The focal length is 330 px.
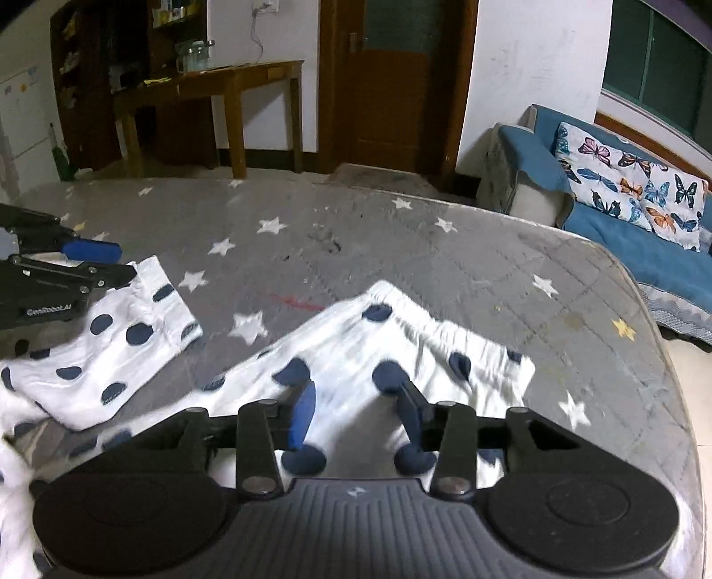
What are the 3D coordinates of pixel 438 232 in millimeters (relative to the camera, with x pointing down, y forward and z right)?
(-70, 291, 75)

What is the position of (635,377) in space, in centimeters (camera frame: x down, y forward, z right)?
(5.0, 17.7, 20.9)

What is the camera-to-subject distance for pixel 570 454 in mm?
58

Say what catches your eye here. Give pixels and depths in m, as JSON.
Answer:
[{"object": "star mattress", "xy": [356, 250], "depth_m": 0.264}]

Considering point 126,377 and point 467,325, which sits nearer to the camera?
point 126,377

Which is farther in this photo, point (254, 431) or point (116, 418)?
point (116, 418)

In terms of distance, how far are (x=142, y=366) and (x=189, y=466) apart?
14.6 centimetres

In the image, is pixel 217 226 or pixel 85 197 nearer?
pixel 217 226

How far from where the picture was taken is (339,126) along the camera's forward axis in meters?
1.904

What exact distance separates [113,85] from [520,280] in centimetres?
397.8

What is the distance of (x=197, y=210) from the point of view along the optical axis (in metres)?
0.311

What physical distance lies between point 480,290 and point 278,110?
2.087 meters

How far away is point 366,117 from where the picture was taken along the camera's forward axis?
1881mm

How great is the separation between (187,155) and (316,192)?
96.56 inches

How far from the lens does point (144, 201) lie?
0.335 meters

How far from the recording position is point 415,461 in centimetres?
13.5

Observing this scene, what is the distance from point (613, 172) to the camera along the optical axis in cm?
120.1

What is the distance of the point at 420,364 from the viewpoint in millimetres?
161
